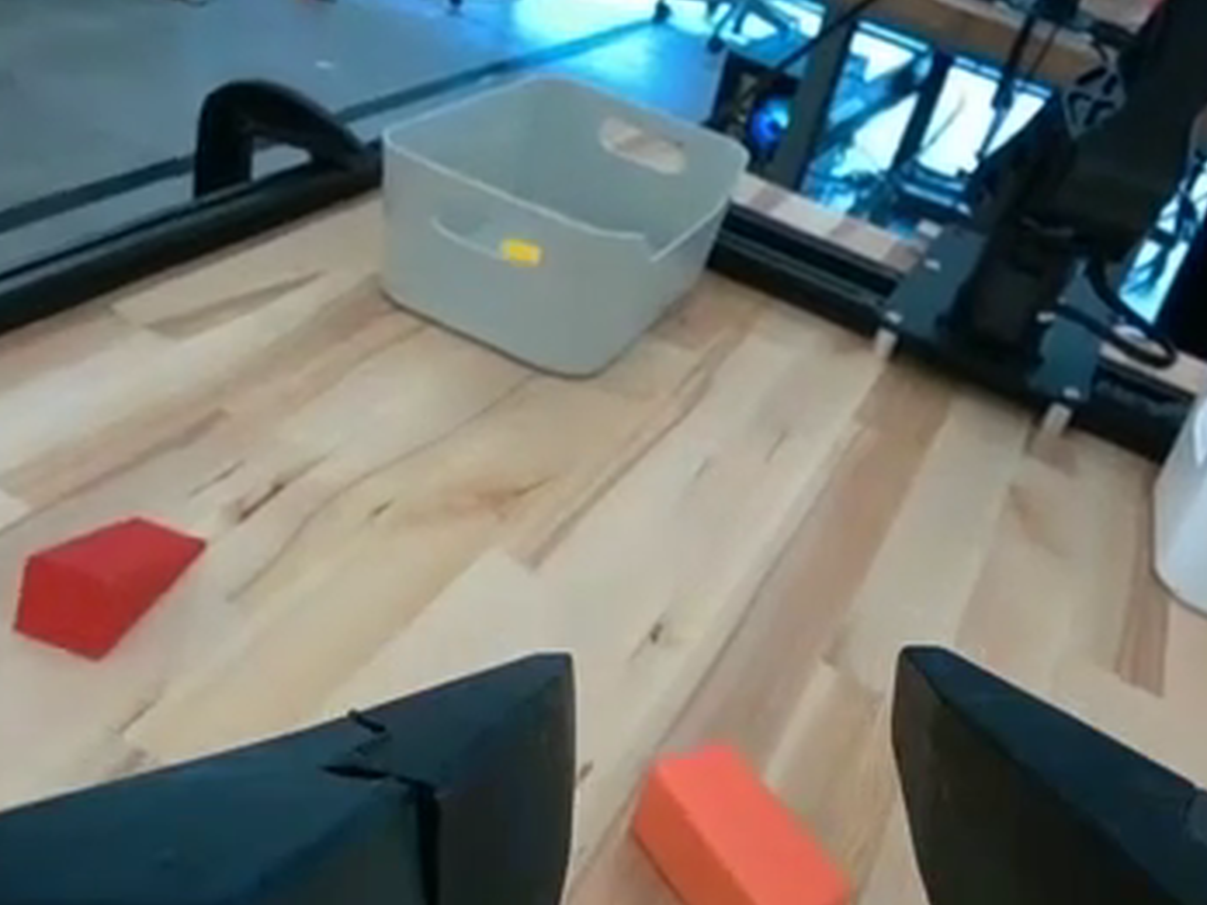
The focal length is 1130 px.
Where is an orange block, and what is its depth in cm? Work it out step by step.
Position in the image: (733, 854)
Edge pixels: (679, 903), (796, 815)
Apparent size = √((796 - 679)² + (903 - 815)²) = 146 px
True size ≈ 4.2 cm
Distance from the camera = focal length × true size / apparent size = 1130 × 4.2 / 146 = 32.5 cm
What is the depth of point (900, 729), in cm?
10.3
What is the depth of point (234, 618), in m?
0.38
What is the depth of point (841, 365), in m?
0.63
